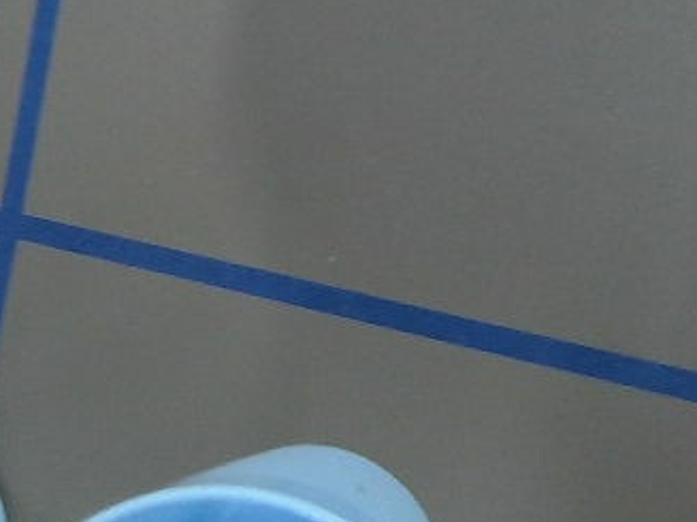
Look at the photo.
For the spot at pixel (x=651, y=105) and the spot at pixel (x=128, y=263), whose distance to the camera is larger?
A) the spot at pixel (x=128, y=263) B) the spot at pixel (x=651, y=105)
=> A) the spot at pixel (x=128, y=263)
